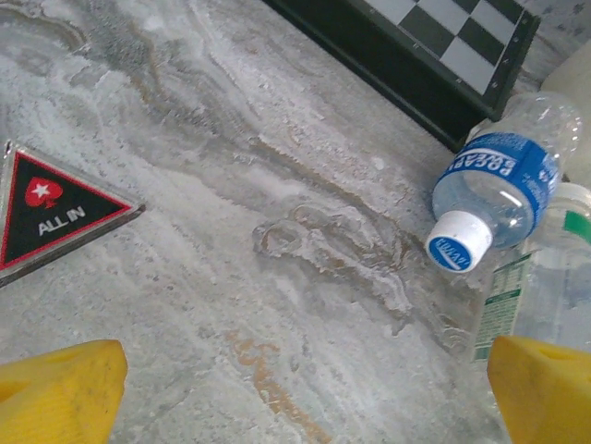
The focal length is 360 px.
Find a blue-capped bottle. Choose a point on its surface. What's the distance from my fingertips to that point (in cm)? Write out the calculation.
Where the fingertips would meet: at (305, 359), depth ≈ 9.3 cm
Blue-capped bottle: at (493, 193), depth ≈ 20.4 cm
Forward = object depth - fingertip depth = 20.4 - 9.3 = 11.1 cm
Right of the fingertips ≈ 10.8 cm
Down from the fingertips ≈ -5.1 cm
Total distance = √(forward² + right² + down²) = √(11.1² + 10.8² + (-5.1)²) = 16.3 cm
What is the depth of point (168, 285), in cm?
17.7
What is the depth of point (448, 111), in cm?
26.9
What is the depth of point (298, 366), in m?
0.18
